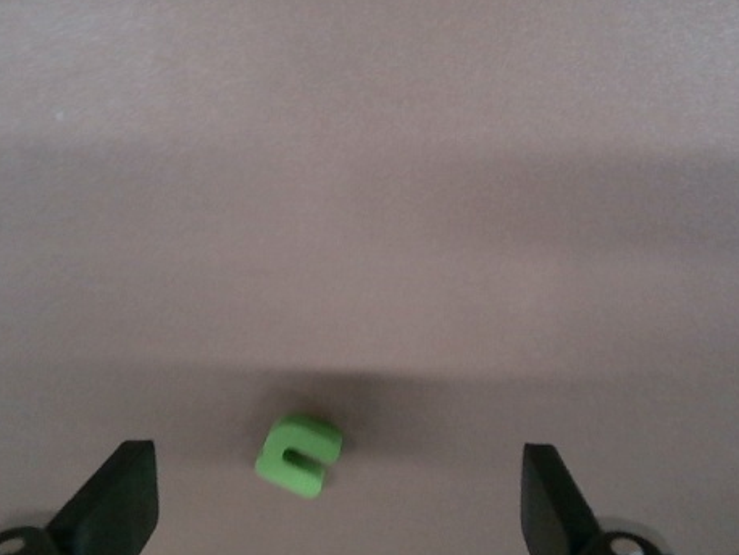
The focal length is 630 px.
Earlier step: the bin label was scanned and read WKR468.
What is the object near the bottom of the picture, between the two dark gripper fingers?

It is a small, chunky green piece shaped like a letter, with a slot cut into it.

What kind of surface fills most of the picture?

A plain, greyish-brown flat surface

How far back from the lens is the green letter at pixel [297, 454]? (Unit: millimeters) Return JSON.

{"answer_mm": 222}

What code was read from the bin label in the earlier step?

WKR468

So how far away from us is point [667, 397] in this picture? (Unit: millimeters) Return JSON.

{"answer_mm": 212}

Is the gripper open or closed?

Open

